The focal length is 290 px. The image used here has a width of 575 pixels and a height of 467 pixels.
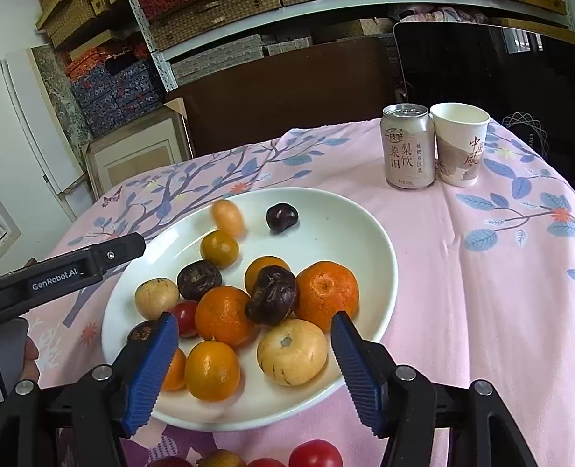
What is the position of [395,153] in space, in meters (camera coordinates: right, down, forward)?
(0.122, -0.089, 0.300)

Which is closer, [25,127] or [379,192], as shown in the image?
[379,192]

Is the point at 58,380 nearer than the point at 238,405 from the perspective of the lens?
No

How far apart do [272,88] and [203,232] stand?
86.5 cm

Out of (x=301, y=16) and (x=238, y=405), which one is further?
(x=301, y=16)

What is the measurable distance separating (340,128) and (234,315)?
421 millimetres

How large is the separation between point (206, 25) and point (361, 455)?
1222 millimetres

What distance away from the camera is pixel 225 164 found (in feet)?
1.60

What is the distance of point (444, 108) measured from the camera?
28.7 cm

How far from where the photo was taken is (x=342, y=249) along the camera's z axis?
0.26 meters

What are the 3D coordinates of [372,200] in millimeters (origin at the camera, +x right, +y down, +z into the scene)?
(99, -38, 321)

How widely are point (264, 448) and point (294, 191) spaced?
9.69 inches

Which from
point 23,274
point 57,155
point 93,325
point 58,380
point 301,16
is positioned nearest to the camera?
point 23,274

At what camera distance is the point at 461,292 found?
194 millimetres

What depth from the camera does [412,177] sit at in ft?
1.00

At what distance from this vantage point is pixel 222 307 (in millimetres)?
187

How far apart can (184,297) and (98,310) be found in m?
0.14

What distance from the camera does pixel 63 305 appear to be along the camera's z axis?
0.30 metres

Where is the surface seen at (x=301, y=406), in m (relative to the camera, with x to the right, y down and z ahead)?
(0.009, 0.090, 0.131)

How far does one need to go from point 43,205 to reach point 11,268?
13.94 inches

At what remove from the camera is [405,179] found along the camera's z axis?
312 mm

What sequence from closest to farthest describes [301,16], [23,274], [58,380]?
[23,274] → [58,380] → [301,16]

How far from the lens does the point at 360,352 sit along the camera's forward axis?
0.288ft
